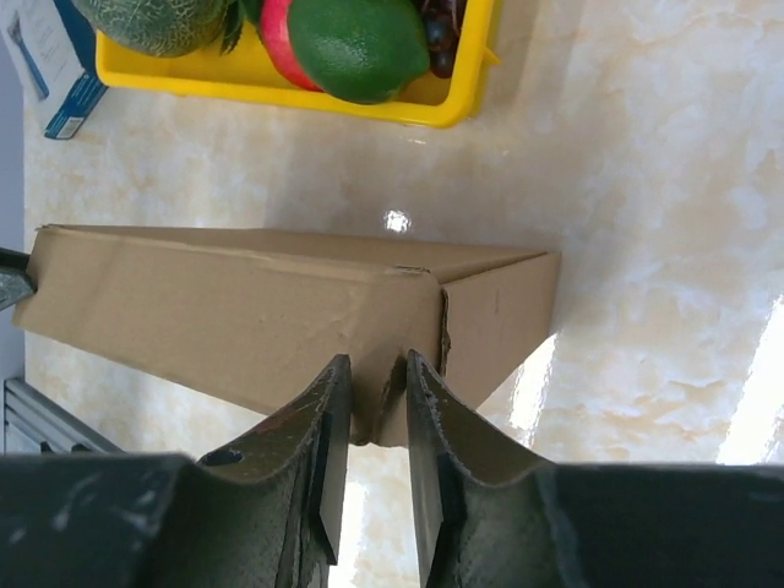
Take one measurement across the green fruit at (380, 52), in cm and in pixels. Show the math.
True size: about 7.6 cm
Edge pixels: (294, 52), (428, 52)
Apparent size = 428 - 294 = 134 px
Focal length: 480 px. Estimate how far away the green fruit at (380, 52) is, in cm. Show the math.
Depth = focal length * true size / apparent size = 480 * 7.6 / 134 = 27.2 cm
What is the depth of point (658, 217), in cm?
28.3
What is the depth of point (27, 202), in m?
0.655
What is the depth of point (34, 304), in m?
0.272
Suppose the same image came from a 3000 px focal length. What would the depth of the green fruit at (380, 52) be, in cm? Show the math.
Depth = focal length * true size / apparent size = 3000 * 7.6 / 134 = 170.1 cm
